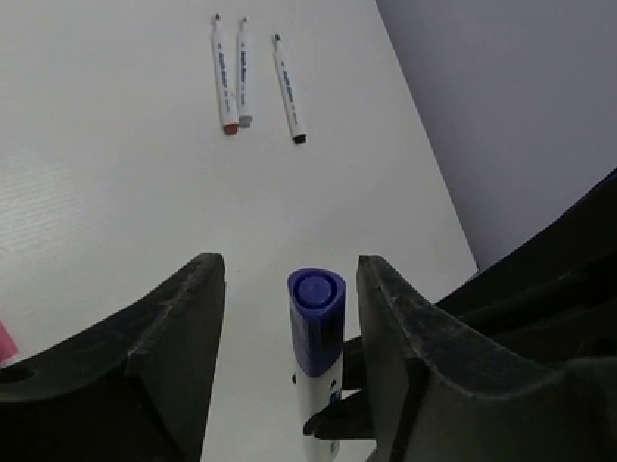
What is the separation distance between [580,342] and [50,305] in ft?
0.958

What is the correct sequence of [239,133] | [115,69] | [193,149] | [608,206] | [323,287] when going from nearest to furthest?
[323,287] < [608,206] < [115,69] < [193,149] < [239,133]

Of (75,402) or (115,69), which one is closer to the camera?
(75,402)

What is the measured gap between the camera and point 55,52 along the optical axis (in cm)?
37.6

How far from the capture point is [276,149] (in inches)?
20.59

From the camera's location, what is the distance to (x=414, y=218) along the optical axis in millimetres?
680

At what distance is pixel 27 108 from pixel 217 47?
18.5 cm

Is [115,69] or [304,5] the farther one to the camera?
[304,5]

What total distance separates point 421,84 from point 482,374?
0.753 meters

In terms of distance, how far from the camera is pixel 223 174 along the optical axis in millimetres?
467

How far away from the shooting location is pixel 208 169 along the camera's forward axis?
45.6cm

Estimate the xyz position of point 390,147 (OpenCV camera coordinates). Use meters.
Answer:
(0.097, -0.098, 0.676)

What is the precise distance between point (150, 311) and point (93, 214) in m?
0.295

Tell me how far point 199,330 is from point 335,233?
17.24 inches

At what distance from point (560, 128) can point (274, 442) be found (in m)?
0.512

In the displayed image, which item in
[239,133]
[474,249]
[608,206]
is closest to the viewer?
[608,206]

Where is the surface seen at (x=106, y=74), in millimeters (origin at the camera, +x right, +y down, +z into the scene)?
(-143, -111, 403)

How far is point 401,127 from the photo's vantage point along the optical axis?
0.707 meters

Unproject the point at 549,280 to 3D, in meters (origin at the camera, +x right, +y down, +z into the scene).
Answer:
(0.068, 0.014, 0.161)

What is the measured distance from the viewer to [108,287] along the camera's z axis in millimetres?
370

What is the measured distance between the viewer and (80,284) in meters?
0.357

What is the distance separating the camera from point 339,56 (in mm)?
636

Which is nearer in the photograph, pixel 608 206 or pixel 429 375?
pixel 429 375
